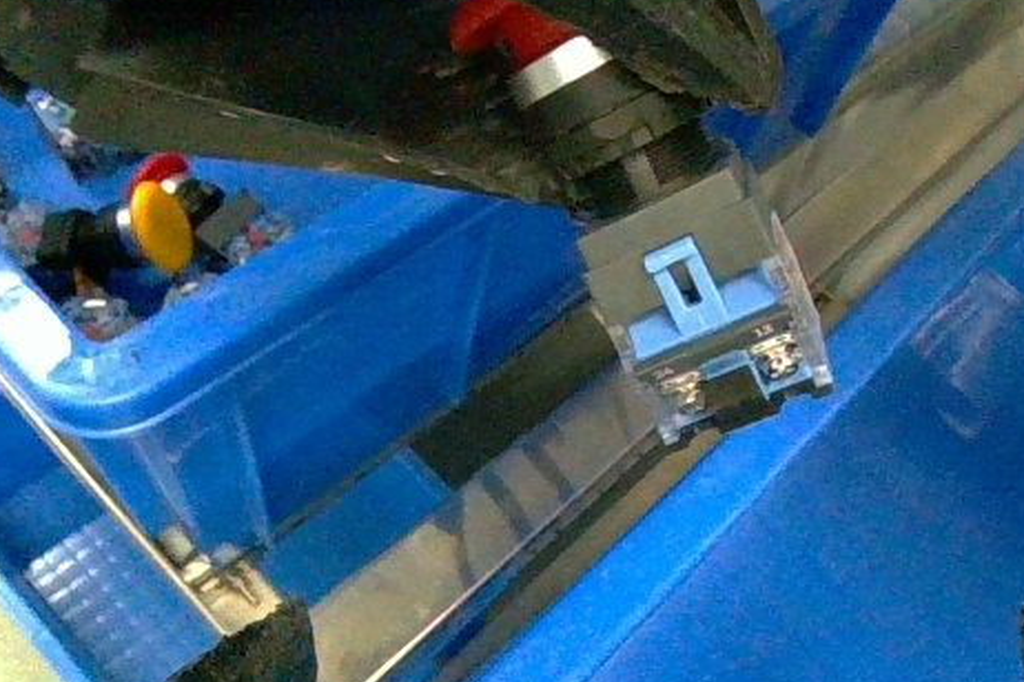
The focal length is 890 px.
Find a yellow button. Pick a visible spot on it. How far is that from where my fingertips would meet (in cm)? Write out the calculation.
Where the fingertips would meet: pixel (662, 636), depth ~ 10.0 cm
Yellow button: pixel (160, 226), depth ~ 38.3 cm
Forward = object depth - fingertip depth = 38.3 - 10.0 = 28.3 cm
Right of the fingertips ~ -19.6 cm
Down from the fingertips ~ -11.5 cm
Total distance = sqrt(forward**2 + right**2 + down**2) = sqrt(28.3**2 + (-19.6)**2 + (-11.5)**2) = 36.3 cm
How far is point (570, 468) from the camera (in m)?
0.385
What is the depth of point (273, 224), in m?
0.415
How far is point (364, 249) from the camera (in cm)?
23.4
